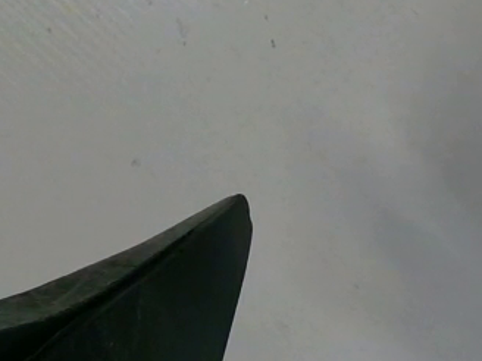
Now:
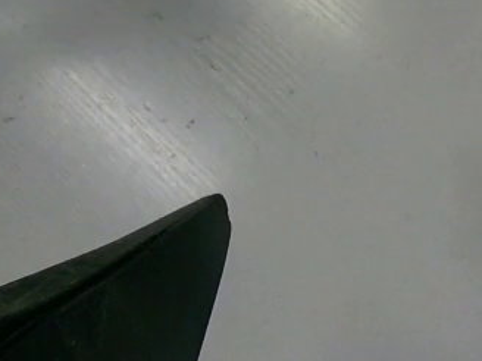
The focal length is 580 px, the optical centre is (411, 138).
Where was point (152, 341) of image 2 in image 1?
on the gripper
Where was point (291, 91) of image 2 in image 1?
out of view
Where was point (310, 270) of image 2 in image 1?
[268, 203]
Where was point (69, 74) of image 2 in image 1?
out of view
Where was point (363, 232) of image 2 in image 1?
[344, 161]
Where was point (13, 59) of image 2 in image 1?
out of view
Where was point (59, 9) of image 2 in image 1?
out of view
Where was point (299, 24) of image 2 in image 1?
out of view
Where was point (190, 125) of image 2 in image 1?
out of view
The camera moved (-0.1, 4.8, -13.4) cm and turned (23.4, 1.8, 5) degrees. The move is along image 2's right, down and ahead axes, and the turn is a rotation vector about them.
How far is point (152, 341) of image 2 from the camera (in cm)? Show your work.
Match in image 1: it moves with the camera, so can't triangulate
Depth: about 10.7 cm
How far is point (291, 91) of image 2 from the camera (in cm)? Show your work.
Match in image 1: out of view, so can't triangulate
Depth: about 34.6 cm
